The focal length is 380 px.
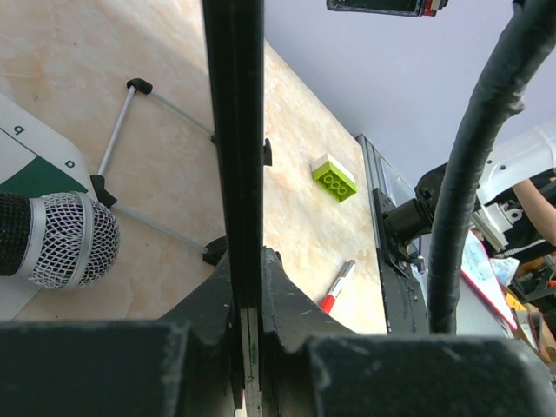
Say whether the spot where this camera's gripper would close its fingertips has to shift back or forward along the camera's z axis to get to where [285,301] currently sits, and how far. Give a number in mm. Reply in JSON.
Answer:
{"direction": "back", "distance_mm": 55}

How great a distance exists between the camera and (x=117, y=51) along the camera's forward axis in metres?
0.350

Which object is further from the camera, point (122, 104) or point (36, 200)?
point (122, 104)

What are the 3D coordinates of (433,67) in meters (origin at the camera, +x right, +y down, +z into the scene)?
(0.320, -0.293, 0.798)

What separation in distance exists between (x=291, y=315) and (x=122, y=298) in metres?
0.173

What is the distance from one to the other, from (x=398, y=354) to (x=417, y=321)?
57.8 centimetres

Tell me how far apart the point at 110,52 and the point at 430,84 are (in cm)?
69.0

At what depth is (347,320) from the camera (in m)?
0.418

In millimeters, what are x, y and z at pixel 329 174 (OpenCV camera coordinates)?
(73, -49, 547)

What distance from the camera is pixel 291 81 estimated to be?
722mm

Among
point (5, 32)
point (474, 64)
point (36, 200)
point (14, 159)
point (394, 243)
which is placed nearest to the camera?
point (36, 200)

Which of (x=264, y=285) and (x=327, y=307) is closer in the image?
(x=264, y=285)

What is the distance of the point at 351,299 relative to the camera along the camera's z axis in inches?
17.63

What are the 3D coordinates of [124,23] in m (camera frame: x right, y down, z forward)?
(-0.163, -0.197, 0.385)

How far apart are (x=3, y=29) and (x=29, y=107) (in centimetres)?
7.1

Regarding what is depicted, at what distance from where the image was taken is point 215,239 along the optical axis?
0.320 m

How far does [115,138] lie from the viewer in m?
0.285

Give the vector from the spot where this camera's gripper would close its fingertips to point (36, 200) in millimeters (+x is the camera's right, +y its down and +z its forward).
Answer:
(-105, -23, 22)

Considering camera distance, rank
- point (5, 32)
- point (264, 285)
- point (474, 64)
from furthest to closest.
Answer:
point (474, 64)
point (5, 32)
point (264, 285)

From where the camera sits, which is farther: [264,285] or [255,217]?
[264,285]

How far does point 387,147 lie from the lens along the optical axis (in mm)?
925

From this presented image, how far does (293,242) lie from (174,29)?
0.304 m

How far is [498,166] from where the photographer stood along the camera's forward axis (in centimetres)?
56.6

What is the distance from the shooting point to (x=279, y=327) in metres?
0.079

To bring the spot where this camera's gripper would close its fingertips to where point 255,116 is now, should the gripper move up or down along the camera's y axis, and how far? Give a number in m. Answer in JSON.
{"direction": "up", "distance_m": 0.033}

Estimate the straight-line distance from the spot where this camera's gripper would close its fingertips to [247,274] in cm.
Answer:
6.7

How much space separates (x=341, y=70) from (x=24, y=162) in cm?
72.0
